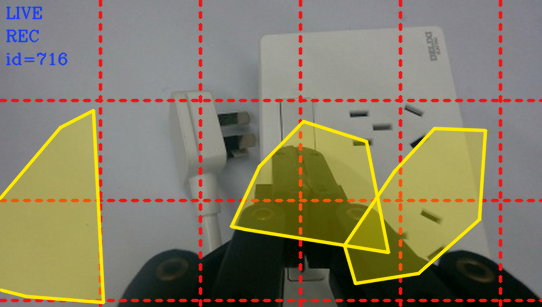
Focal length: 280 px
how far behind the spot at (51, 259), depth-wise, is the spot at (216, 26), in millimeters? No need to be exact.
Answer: 30 mm
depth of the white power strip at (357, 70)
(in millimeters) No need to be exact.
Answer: 125 mm
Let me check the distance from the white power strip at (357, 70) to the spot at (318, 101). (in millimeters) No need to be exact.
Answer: 23 mm
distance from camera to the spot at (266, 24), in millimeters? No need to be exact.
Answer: 164 mm
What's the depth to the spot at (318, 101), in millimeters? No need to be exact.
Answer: 122 mm
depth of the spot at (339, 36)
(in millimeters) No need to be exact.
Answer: 130 mm
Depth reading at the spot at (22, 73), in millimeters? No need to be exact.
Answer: 167 mm
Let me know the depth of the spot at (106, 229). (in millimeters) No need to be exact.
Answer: 138 mm
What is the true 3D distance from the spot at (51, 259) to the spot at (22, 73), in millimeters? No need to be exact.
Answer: 113 mm
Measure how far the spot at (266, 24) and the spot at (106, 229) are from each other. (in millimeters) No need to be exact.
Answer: 142 mm
